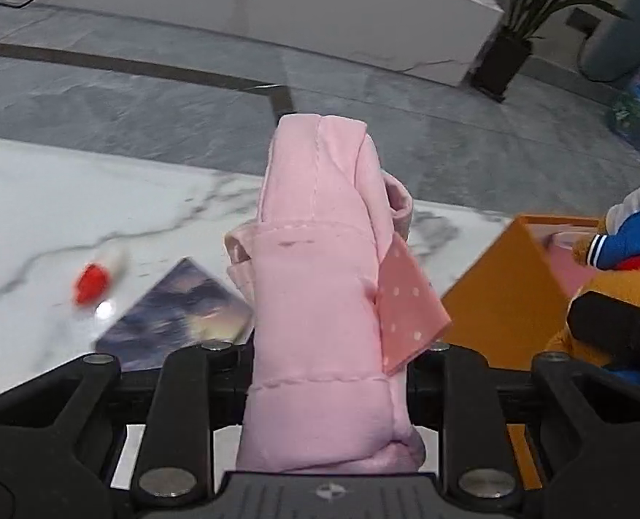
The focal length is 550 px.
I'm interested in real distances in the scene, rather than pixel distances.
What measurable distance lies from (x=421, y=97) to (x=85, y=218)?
1.333 meters

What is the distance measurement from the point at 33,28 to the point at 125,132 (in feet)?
1.382

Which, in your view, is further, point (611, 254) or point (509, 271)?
point (509, 271)

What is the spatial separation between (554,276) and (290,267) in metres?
0.240

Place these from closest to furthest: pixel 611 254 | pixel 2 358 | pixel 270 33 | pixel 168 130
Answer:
pixel 611 254
pixel 2 358
pixel 168 130
pixel 270 33

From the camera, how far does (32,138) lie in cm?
88.4

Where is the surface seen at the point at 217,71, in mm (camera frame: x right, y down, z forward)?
(-244, -440, 1220)

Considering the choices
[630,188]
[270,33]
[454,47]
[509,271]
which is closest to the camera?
[509,271]

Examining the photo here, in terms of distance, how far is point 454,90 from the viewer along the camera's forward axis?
5.396 feet

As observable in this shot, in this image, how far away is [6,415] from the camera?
0.078m

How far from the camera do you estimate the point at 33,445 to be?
65 millimetres

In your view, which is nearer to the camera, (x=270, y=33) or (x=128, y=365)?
(x=128, y=365)

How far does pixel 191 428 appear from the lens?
7.7cm

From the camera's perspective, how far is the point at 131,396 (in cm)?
9.3

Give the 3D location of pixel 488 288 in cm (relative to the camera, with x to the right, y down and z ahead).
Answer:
(11.2, 2.1, 35.3)

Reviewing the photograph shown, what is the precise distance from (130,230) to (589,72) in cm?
229.2

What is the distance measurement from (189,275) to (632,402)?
0.914 feet

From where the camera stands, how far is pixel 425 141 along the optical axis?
1.371 m

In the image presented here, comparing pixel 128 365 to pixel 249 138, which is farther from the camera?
pixel 249 138

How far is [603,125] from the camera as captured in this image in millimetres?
2055

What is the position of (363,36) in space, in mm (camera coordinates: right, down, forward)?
(122, -622, 1435)

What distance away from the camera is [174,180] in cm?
40.1

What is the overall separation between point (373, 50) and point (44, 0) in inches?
36.38
